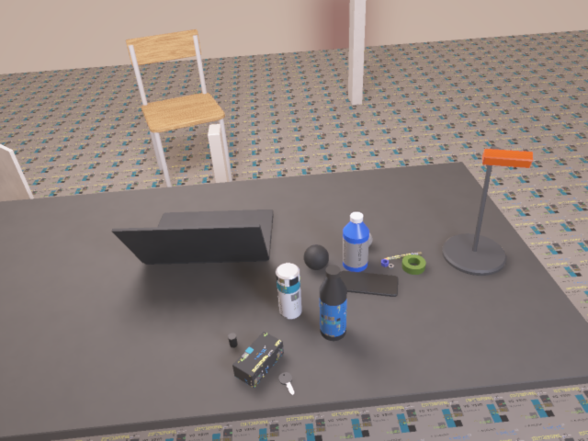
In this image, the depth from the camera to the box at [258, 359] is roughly 97 centimeters.
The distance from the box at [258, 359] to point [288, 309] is 15 centimeters.
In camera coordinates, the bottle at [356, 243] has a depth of 117 centimeters.
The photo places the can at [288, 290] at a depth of 104 centimeters.
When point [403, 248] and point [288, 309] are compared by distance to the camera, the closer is point [288, 309].
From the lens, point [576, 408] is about 165 centimeters away.
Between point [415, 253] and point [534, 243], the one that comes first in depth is point [415, 253].
